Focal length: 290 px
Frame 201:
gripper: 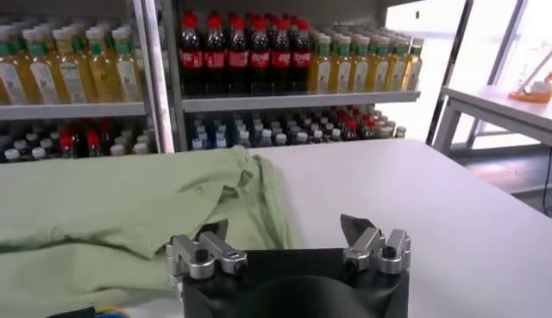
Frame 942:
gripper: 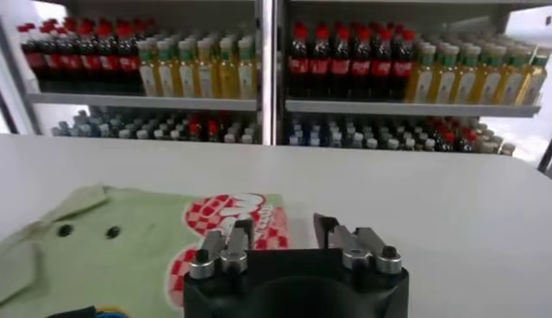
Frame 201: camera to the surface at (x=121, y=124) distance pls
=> ~1067 millimetres
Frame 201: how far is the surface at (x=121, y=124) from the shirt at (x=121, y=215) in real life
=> ~903 millimetres
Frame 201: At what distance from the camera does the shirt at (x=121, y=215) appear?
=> ~297 millimetres
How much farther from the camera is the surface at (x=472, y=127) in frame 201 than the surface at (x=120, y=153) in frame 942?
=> 1632 millimetres
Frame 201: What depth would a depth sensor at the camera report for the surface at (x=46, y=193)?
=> ~329 millimetres
